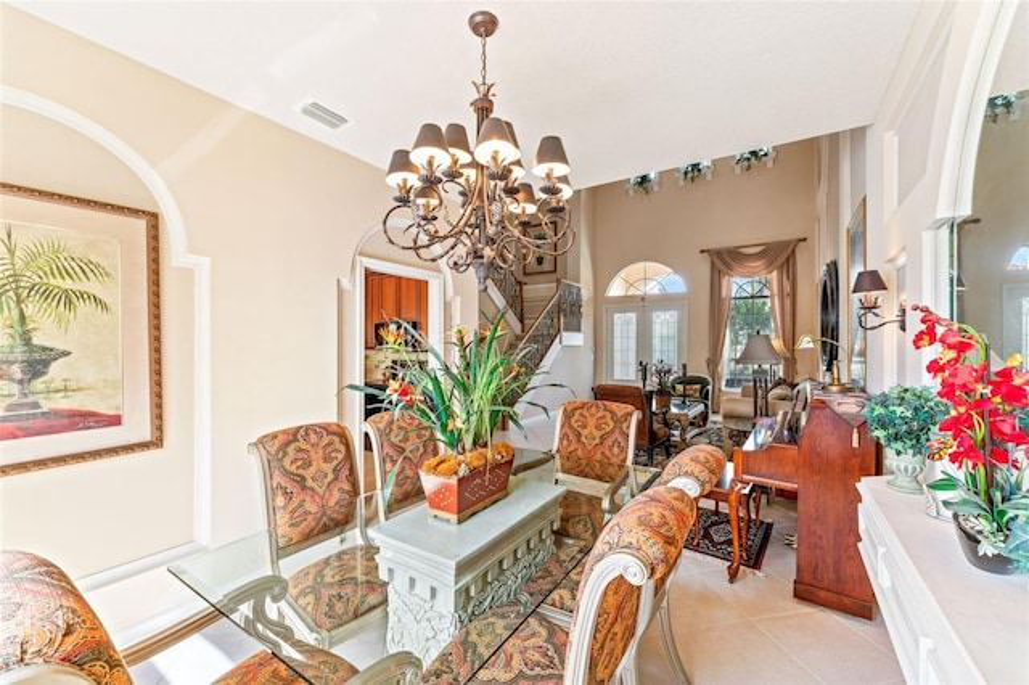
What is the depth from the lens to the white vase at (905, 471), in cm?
149.7
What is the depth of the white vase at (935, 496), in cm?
129.2
